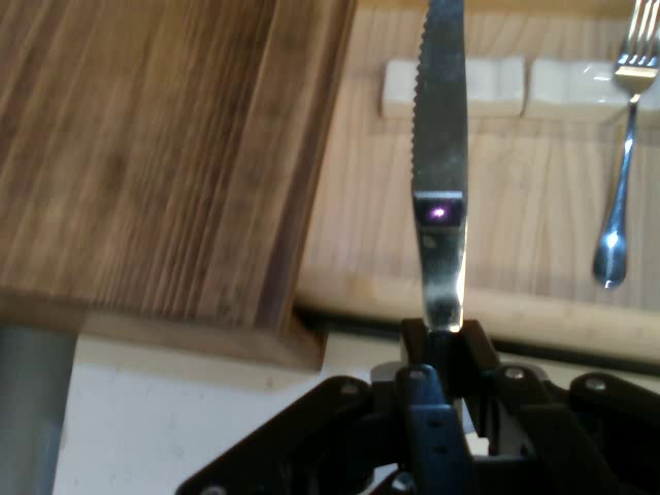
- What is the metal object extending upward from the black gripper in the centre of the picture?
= It is a knife with a serrated edge.
- Give the depth of point (468,328) relative to the camera. Use cm.
= 17.1
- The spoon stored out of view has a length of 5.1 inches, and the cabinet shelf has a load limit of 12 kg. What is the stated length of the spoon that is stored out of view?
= 5.1 inches
- In terms of depth, which comes first from the camera: the fork at (612,242) or the serrated knife at (440,155)?
= serrated knife
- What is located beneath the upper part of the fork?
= A glossy white block
- How far does the serrated knife at (440,155) sit from point (468,328), in cm?
= 5.1
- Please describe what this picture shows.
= A black gripper holds a serrated metal knife upright in the view, with a dark wooden surface to the left and a fork and white blocks over a light wooden surface to the right.
